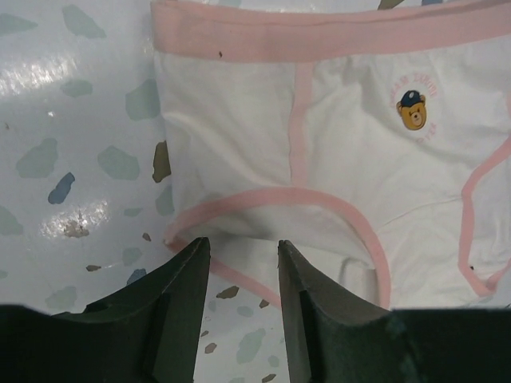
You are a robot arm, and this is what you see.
1. Camera's-eye view: which sideways move, right or left, would risk hitting the underwear near [346, 136]?
right
2. Facing the lens head-on, would the underwear near [346, 136] be off to your left or right?
left
3. After applying np.flipud to the image, which would appear lower, the pink waistband near [192, 29] or the underwear near [346, 136]?
the pink waistband
